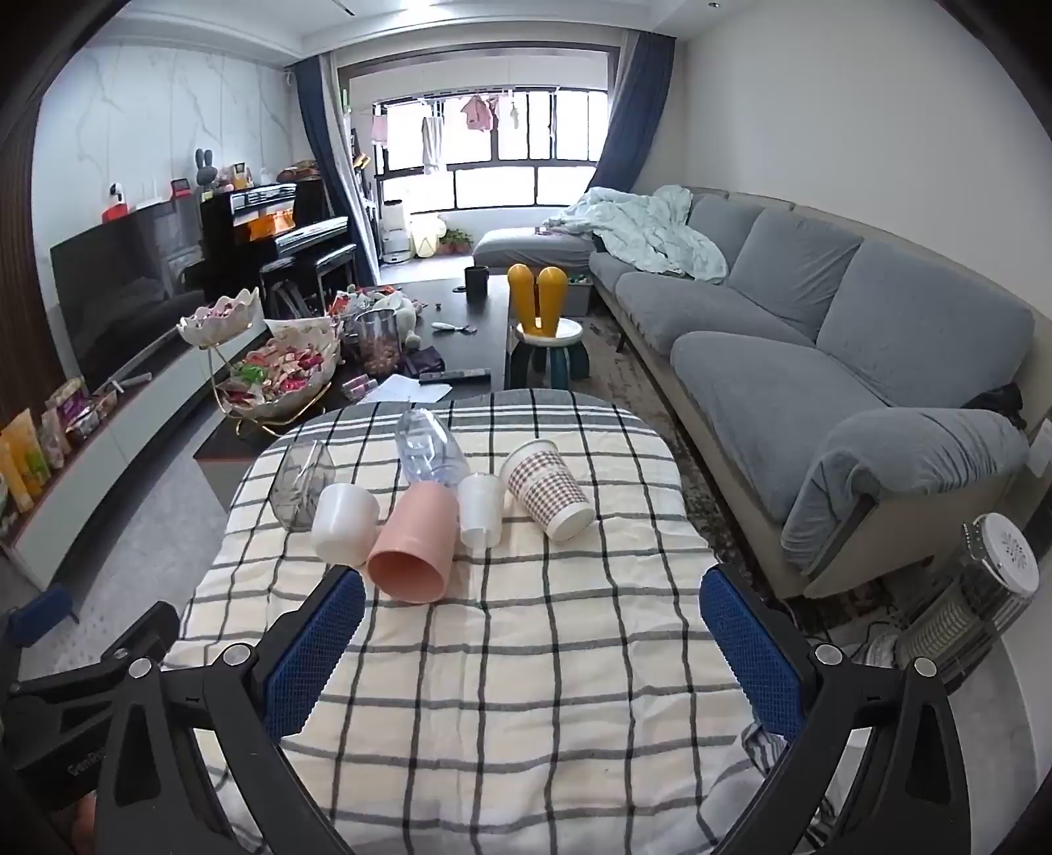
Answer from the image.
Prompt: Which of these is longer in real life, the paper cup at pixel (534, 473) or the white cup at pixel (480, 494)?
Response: paper cup

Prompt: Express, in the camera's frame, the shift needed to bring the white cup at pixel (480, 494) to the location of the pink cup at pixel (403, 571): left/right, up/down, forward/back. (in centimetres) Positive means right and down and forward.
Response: -6.8, 6.8, -5.0

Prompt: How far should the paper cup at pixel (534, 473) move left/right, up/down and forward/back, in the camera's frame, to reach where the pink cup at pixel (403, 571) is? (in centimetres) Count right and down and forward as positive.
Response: -12.2, 9.0, -5.0

